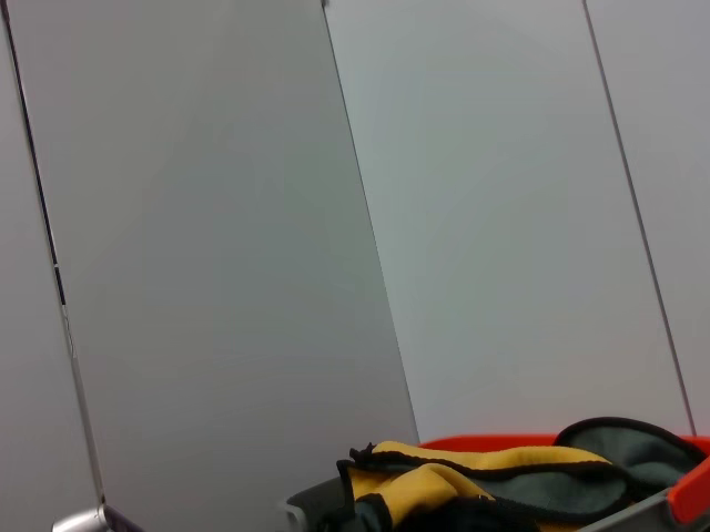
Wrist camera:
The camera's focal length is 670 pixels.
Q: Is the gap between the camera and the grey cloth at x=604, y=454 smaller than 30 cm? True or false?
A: False
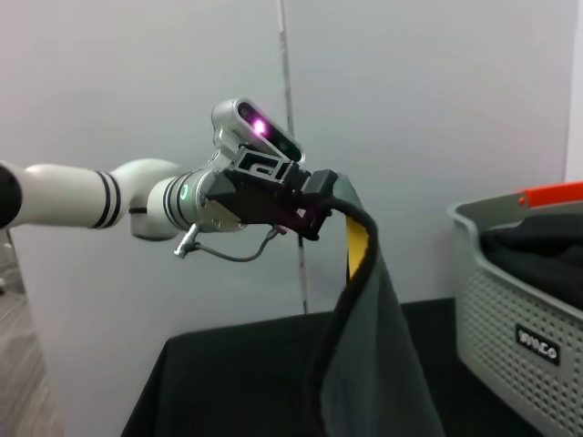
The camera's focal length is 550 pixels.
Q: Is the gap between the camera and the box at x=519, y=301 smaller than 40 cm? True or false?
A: False
